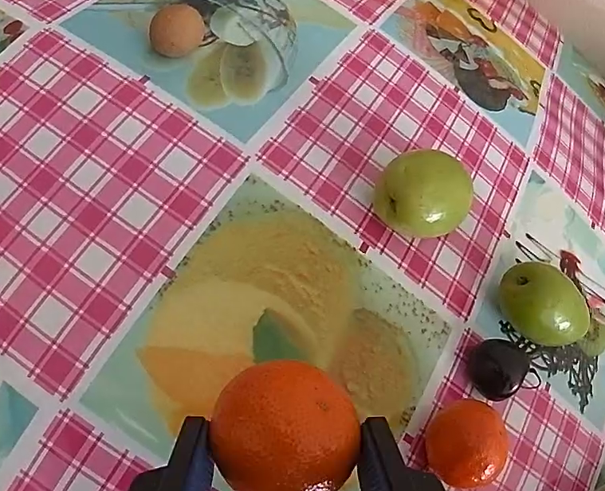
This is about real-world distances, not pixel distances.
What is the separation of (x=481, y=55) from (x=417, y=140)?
0.114 metres

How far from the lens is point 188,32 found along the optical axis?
20.3 centimetres

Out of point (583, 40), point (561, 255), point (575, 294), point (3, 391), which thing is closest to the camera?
point (3, 391)

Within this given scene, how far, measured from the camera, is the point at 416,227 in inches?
7.92

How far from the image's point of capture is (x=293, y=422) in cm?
10.2

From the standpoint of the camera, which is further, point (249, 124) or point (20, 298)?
point (249, 124)

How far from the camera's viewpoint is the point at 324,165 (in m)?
0.222

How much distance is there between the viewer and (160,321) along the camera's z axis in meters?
0.171

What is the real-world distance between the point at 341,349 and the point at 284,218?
0.059 meters

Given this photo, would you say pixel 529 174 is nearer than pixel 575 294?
No

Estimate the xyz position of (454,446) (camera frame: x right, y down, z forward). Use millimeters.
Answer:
(58, 74, 166)

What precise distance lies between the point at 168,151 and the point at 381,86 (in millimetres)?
122

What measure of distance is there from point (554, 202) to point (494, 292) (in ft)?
0.286

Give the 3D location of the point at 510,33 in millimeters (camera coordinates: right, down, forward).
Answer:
(163, -172, 337)

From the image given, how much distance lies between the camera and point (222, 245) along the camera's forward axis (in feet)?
0.623

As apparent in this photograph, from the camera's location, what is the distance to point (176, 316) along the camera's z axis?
174 millimetres

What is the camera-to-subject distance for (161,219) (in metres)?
0.186

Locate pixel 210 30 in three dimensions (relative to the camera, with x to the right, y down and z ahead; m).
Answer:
(-0.045, -0.111, 0.230)

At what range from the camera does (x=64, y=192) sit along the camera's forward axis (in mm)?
176

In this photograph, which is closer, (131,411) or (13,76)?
(131,411)

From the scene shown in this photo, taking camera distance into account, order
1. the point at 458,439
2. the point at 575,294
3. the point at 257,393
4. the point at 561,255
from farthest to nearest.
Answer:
the point at 561,255, the point at 575,294, the point at 458,439, the point at 257,393

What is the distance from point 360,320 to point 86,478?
12.3 cm

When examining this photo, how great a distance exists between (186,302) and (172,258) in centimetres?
1.8
